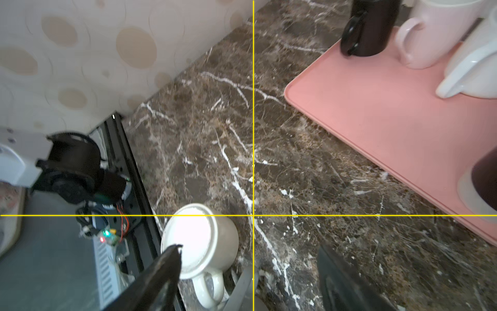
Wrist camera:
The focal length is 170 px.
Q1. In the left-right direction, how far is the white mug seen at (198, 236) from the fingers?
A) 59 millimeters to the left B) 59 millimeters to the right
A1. A) 59 millimeters to the left

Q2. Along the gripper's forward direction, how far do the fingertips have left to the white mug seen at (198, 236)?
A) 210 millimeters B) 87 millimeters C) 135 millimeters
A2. B) 87 millimeters

